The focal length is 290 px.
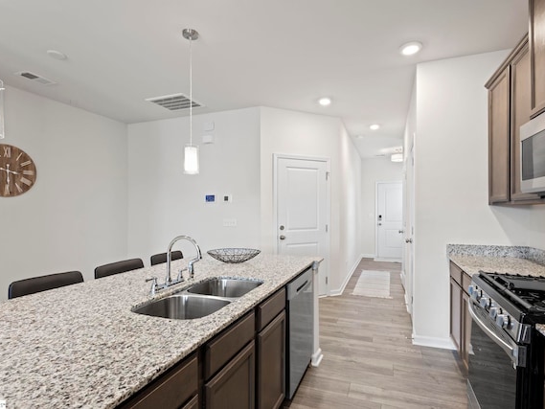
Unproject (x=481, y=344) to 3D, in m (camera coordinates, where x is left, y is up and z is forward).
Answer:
(-1.18, -0.79, 1.60)

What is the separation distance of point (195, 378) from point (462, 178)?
279 centimetres

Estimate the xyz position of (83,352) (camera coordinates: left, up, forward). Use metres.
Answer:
(0.61, -0.48, 0.97)

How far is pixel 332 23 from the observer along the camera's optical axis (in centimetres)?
226

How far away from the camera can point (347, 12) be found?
213 centimetres

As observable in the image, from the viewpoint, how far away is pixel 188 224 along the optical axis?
15.4 ft

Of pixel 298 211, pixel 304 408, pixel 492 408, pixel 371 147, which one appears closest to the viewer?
pixel 492 408

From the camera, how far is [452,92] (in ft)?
9.01

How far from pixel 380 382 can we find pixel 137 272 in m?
2.07

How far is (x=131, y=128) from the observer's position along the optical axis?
16.7ft

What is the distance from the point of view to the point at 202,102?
4064 millimetres

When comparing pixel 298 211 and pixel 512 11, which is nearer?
pixel 512 11

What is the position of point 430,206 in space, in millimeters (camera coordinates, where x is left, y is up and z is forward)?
(-1557, -19, 2816)

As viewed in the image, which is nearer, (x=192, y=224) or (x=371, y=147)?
(x=192, y=224)

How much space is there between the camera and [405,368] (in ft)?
8.11

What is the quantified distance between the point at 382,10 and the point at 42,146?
167 inches

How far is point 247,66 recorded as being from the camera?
3009 millimetres

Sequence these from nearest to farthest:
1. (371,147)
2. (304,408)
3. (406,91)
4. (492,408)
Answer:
(492,408) < (304,408) < (406,91) < (371,147)

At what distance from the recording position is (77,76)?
3278mm

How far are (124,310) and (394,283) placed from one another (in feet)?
16.2

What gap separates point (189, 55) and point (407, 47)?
1.99 metres

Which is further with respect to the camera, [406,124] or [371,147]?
[371,147]

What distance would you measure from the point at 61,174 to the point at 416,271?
4.62 m
